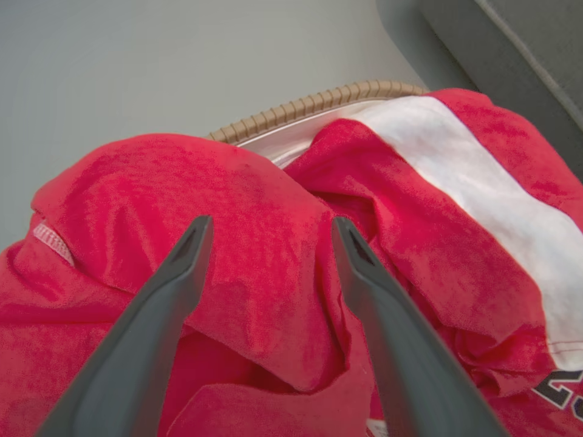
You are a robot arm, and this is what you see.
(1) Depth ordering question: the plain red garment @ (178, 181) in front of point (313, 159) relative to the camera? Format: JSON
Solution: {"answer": true}
